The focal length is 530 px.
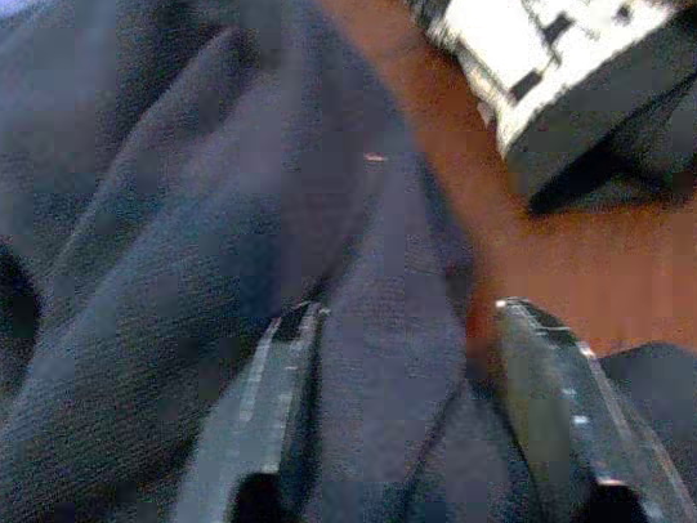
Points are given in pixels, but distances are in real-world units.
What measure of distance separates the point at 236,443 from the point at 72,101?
0.281 feet

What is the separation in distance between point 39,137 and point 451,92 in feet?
0.536

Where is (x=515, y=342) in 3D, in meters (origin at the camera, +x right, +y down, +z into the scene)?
(0.032, 0.015, 0.099)

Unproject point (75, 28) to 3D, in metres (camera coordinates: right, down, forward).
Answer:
(-0.064, -0.055, 0.124)

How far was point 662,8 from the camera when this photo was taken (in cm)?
17.0

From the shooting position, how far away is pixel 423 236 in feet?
0.394

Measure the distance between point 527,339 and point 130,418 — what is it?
0.222 feet

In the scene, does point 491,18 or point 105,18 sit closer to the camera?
point 105,18

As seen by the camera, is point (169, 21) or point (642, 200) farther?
point (642, 200)

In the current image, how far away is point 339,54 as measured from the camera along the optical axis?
0.134 m

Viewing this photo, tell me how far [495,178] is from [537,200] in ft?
0.062

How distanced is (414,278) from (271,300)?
3.1 cm

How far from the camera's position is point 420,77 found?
9.13 inches

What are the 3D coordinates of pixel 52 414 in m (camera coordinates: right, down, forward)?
(-0.045, 0.023, 0.081)

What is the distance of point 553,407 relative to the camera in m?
0.077

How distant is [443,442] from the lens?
8.6 cm

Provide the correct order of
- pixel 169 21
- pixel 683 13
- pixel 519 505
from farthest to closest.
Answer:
pixel 683 13
pixel 169 21
pixel 519 505

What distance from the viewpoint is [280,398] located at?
76mm

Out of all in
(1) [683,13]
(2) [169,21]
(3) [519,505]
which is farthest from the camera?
(1) [683,13]

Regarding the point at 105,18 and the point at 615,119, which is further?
the point at 615,119

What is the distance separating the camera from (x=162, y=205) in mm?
101

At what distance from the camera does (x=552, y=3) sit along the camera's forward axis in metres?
0.181

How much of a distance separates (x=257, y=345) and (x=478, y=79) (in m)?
0.151
